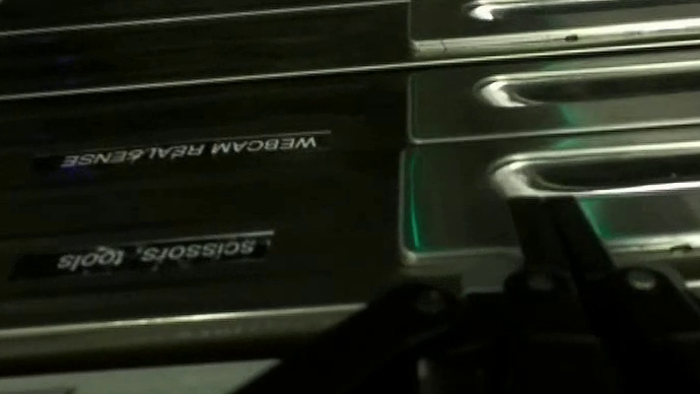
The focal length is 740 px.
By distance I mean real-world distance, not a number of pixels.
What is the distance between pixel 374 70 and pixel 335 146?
5.3 cm

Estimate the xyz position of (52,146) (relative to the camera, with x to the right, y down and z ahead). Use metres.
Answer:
(-0.099, -0.016, 0.264)

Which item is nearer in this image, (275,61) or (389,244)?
(389,244)

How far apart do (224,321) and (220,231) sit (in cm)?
3.6

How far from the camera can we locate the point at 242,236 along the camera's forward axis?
0.204 meters

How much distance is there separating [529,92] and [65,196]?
0.499ft

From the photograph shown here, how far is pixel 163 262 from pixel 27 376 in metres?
0.041

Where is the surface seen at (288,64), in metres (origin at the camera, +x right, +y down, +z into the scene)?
(-0.023, -0.051, 0.293)

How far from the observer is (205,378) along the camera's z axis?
0.571ft

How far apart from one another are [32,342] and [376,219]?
88 mm

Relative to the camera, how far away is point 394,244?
19.0 centimetres

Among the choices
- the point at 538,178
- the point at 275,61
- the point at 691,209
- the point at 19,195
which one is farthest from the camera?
the point at 275,61

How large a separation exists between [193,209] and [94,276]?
33 millimetres

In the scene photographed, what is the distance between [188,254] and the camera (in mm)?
202

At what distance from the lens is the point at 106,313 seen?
7.34 inches

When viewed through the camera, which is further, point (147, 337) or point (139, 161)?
point (139, 161)

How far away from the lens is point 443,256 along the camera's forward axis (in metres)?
0.178

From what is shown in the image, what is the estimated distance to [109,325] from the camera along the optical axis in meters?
0.183

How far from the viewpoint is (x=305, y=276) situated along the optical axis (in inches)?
7.32

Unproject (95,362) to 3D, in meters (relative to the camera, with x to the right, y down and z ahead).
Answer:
(-0.060, 0.040, 0.185)

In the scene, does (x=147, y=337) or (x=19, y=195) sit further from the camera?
(x=19, y=195)

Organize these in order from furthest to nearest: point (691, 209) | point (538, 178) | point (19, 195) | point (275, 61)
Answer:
point (275, 61), point (19, 195), point (538, 178), point (691, 209)

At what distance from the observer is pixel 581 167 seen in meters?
0.203
